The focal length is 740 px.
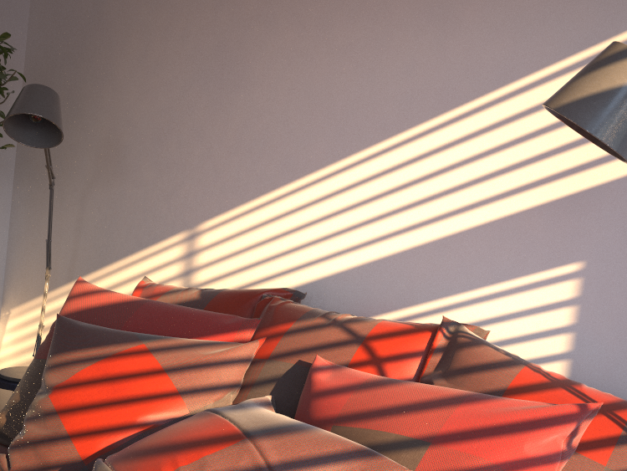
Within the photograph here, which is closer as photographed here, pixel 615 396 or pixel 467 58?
pixel 615 396

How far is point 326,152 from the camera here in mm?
2495

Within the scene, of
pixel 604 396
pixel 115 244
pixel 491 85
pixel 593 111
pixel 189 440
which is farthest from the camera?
pixel 115 244

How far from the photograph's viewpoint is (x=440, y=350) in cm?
186

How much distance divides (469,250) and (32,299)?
248 centimetres

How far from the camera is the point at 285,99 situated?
2.64 meters

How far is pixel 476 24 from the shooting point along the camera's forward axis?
2148mm

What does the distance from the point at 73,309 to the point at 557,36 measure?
5.39ft

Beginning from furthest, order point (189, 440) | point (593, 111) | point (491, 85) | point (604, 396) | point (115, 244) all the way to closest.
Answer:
point (115, 244) > point (491, 85) > point (604, 396) > point (189, 440) > point (593, 111)

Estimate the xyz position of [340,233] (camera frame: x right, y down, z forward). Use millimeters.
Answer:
(89, -5, 2422)

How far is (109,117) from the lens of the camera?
11.1ft

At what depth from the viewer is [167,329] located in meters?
2.19

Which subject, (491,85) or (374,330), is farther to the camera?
(491,85)

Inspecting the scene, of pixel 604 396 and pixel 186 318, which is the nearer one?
pixel 604 396

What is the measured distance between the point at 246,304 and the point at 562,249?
0.99 meters

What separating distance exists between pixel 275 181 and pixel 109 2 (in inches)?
55.5

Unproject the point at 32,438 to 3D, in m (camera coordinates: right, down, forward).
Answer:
(-0.69, 0.50, 1.81)

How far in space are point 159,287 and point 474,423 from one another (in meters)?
1.56

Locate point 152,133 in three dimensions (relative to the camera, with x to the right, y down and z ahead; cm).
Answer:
(-67, -42, 316)

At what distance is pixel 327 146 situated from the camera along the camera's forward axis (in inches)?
98.2

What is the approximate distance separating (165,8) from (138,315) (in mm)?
1493

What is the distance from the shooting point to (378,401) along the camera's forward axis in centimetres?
157

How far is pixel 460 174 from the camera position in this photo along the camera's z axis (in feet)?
7.02
